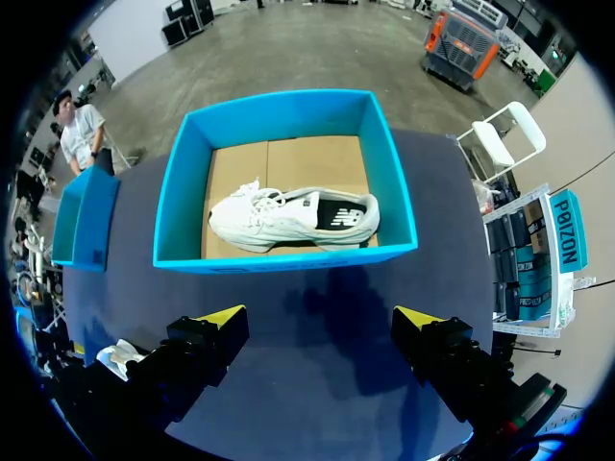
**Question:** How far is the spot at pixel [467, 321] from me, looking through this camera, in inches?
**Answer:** The camera is 13.6 inches from the spot at pixel [467, 321].

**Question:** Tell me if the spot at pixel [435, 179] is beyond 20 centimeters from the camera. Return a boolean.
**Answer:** True

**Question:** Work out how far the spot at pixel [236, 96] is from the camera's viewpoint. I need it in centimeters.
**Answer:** I'd estimate 147.3 centimeters.

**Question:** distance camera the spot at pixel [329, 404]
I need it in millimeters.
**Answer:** About 302 millimeters.

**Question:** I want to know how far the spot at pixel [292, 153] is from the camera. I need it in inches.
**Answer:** I'd say 16.4 inches.

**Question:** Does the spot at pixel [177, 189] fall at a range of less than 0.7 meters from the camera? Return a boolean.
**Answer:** True

